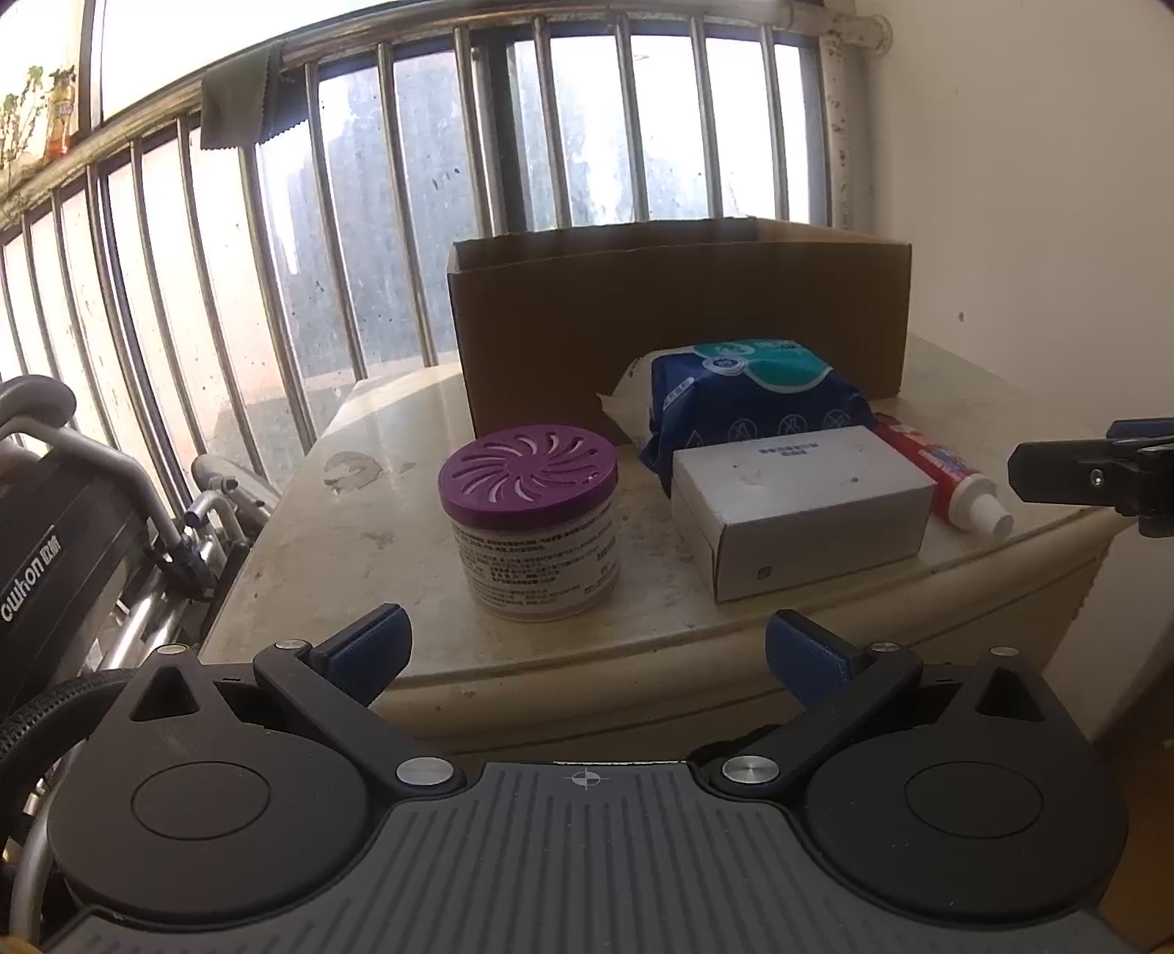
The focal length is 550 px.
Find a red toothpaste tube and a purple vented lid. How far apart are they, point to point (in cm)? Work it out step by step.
Red toothpaste tube: at (963, 494), depth ≈ 19.4 cm
Purple vented lid: at (536, 475), depth ≈ 18.3 cm
Gap across the image ≈ 17.7 cm
Depth gap = 19.4 - 18.3 = 1.1 cm
Total distance = √(gap across the image² + depth gap²) = √(17.7² + 1.1²) = 17.7 cm
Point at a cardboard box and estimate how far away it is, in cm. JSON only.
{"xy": [768, 514], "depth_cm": 17.5}
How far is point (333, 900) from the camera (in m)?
0.036
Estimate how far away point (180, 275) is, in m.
0.713
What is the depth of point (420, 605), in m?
0.200
